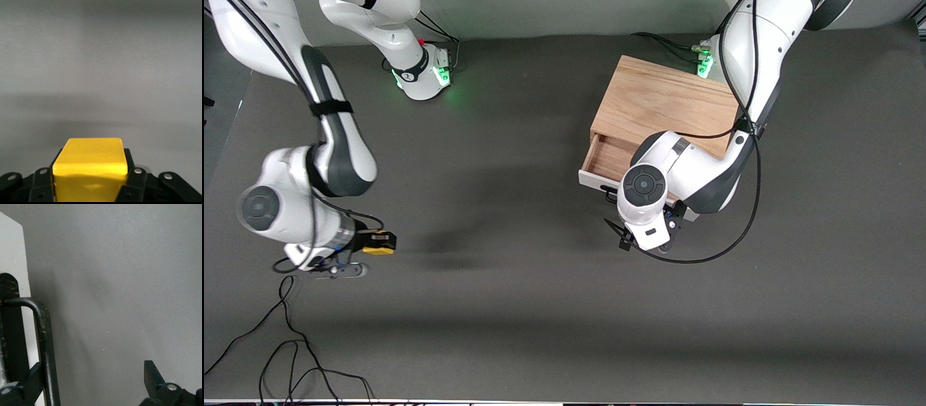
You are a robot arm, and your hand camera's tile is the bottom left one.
Measured left/right from the fingertips, the black bar handle near (x=46, y=345) sits 38mm to the left.
From the viewpoint of this photo, the black bar handle near (x=46, y=345) is 133mm away.
